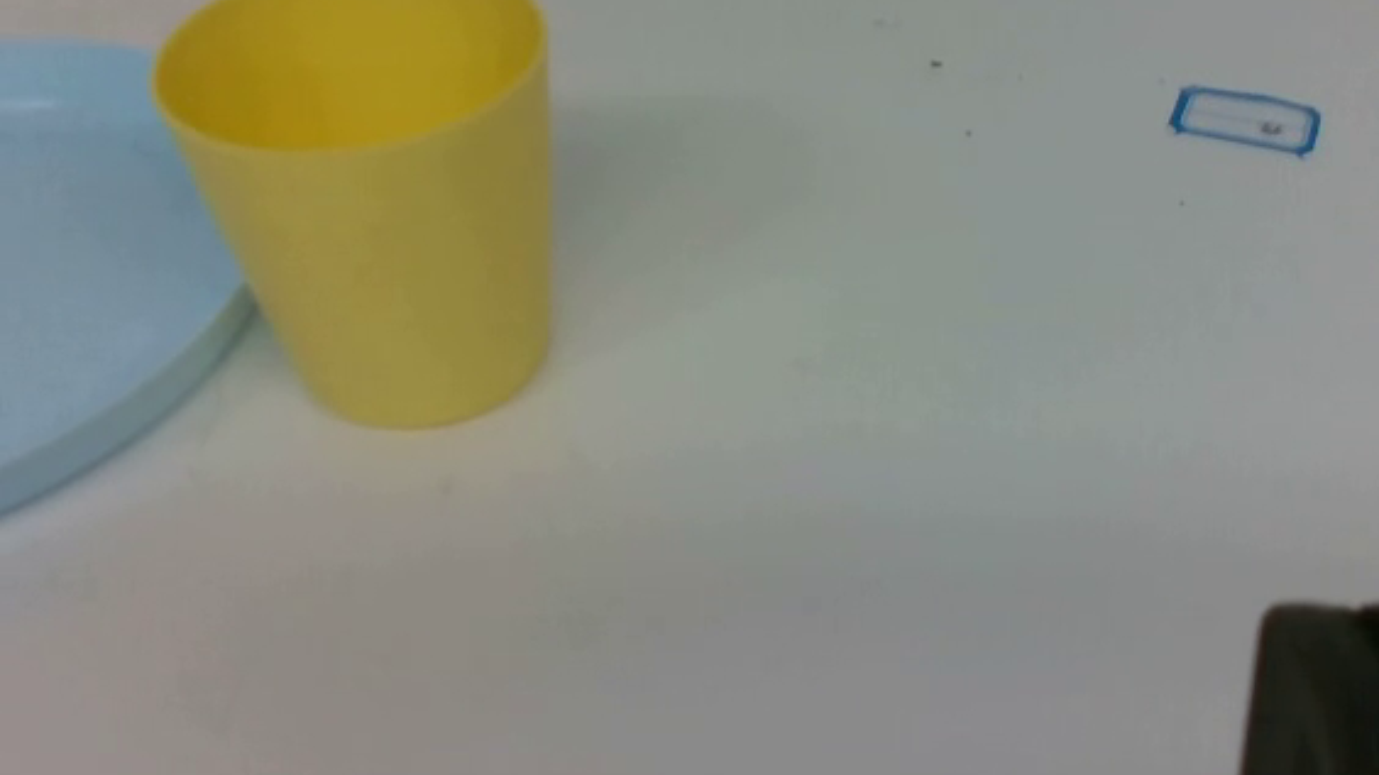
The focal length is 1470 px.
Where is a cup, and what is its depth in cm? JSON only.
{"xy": [372, 189], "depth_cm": 27.0}
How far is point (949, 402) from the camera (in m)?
0.31
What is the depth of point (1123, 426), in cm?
30.7
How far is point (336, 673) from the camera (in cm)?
27.2
